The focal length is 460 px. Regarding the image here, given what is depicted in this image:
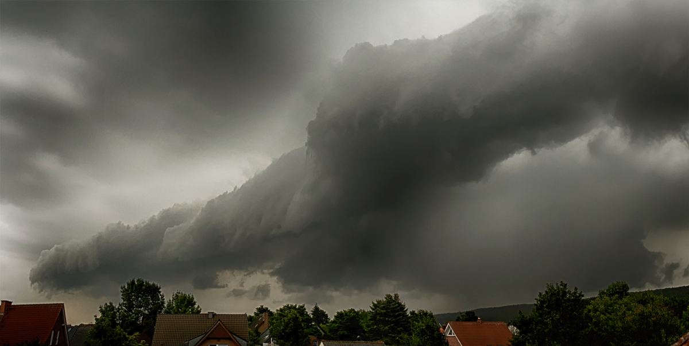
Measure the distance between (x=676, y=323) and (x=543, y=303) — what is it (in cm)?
2430

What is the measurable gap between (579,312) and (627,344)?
13417 mm

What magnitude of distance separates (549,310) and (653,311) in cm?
2300

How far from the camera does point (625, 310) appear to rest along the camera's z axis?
67.7 metres

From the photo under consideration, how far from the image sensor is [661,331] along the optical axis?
62344mm

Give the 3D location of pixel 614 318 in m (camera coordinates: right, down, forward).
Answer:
(38.55, 20.81, 65.06)

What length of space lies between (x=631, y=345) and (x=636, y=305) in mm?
11746

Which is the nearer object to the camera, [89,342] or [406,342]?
[89,342]

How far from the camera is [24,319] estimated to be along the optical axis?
62.0m

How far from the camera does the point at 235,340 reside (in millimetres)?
76000

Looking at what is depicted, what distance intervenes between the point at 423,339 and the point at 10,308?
56.9m

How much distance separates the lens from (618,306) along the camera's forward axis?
248ft

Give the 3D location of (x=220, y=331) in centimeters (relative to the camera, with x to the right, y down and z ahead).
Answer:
(-2075, 2655, 7612)

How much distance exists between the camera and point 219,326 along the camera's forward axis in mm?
76312

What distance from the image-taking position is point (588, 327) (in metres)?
54.6

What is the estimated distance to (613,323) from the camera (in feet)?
211

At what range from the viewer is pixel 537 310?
183ft

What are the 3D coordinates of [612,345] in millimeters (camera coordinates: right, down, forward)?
(34583, 22193, 58750)

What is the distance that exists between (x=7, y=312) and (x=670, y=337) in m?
90.2
